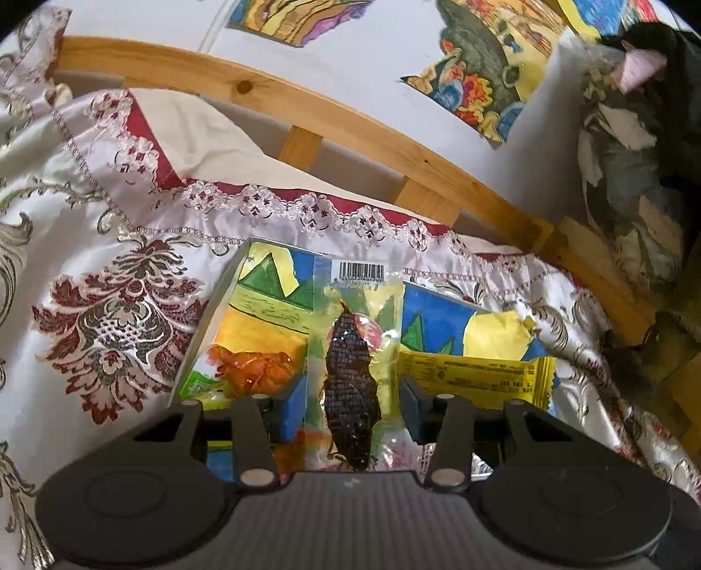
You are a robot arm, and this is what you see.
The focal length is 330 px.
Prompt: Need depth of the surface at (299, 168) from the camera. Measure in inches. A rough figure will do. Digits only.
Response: 17

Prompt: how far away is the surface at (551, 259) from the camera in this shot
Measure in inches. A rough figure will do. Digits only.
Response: 23

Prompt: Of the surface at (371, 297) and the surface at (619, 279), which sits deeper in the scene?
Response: surface at (619, 279)

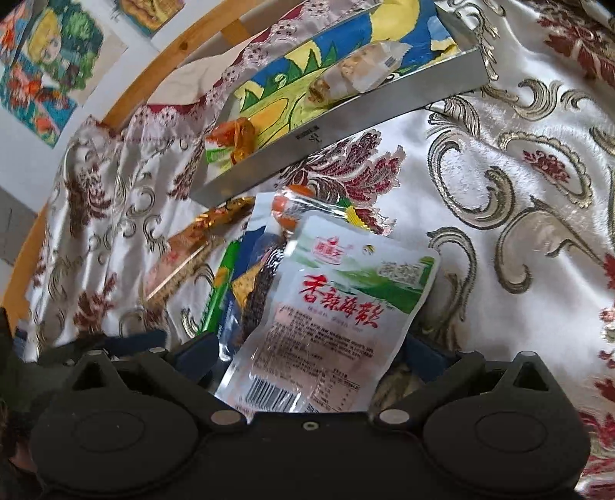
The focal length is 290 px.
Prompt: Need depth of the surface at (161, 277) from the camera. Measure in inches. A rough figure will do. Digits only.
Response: 11

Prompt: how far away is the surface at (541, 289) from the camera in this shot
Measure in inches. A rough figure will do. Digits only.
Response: 4

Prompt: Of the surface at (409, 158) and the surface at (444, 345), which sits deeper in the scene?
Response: surface at (409, 158)

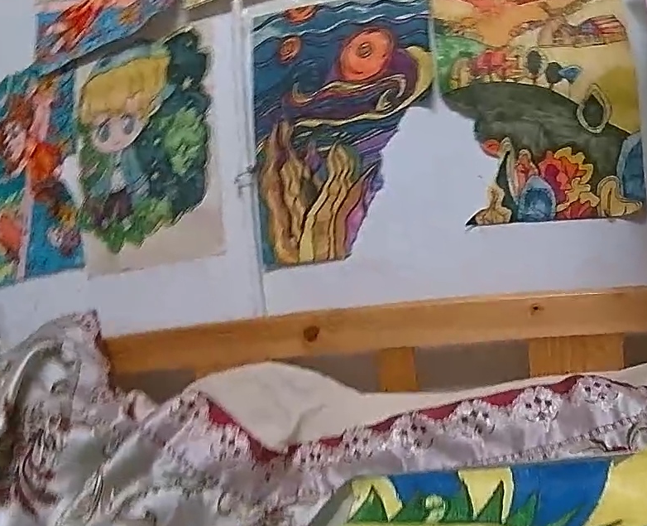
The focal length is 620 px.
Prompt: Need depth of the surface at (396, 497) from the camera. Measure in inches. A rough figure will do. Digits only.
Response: 23

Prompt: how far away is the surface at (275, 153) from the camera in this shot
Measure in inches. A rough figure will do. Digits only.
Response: 34

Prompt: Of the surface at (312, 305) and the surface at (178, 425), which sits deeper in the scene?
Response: surface at (312, 305)

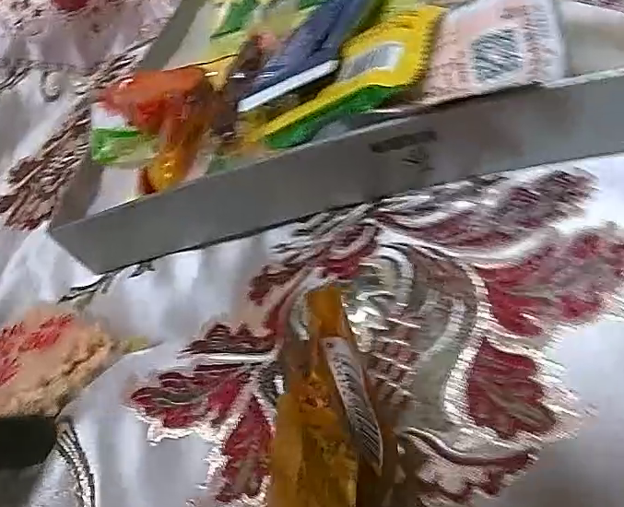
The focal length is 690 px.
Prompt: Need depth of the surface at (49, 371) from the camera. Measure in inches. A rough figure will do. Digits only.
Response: 10

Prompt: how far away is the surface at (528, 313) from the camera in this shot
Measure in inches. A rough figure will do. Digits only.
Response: 7

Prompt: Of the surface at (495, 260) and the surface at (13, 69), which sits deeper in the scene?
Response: surface at (13, 69)

